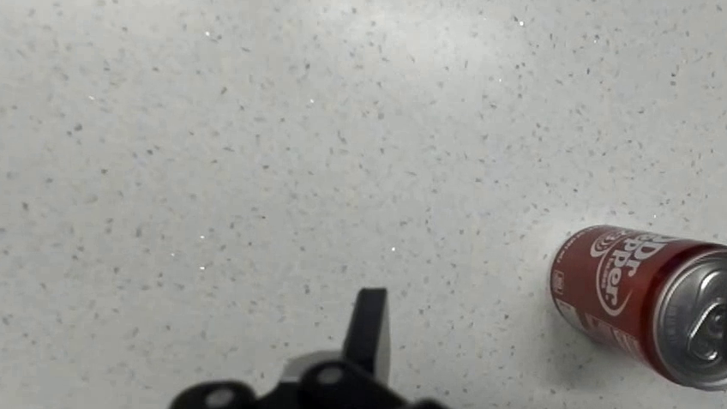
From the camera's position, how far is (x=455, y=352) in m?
0.325

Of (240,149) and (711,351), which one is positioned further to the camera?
(240,149)

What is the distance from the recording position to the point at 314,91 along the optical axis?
31.3 cm

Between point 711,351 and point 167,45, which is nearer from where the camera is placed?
point 711,351

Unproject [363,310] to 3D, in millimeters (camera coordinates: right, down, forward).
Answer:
(0, 24, 143)

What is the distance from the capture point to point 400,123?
31.7cm

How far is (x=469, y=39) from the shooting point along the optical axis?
1.049ft

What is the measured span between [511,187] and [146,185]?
0.584ft

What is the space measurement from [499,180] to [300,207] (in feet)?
0.337

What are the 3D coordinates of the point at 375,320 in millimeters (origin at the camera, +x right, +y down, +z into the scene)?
(3, 26, 138)

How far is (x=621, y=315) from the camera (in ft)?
0.811

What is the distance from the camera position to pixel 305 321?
31.7 cm

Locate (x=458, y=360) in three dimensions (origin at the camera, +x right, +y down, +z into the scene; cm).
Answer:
(5.0, 8.3, 32.5)

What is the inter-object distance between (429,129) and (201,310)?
142 millimetres

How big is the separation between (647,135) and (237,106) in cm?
21.5

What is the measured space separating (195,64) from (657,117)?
238mm

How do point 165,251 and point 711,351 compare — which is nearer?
point 711,351

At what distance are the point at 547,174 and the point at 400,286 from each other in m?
0.098

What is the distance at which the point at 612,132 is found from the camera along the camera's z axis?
0.329m

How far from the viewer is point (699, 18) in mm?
332

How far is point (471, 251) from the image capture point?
32.4cm
